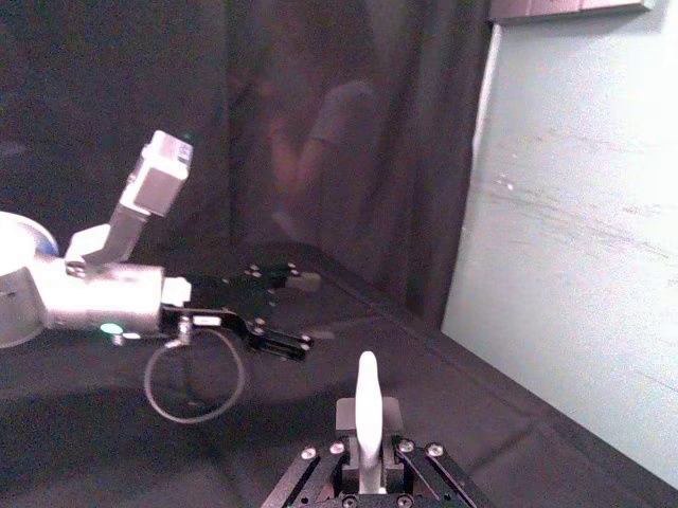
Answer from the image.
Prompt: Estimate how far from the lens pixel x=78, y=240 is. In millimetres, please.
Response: 318 millimetres

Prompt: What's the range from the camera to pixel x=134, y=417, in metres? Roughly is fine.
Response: 0.39 metres

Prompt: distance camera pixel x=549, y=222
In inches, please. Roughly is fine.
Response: 30 inches

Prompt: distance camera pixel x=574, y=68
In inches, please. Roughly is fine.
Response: 28 inches

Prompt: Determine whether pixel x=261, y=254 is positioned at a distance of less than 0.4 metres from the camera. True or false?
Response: false

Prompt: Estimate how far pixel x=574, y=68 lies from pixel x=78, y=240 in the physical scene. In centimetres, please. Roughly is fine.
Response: 77 centimetres

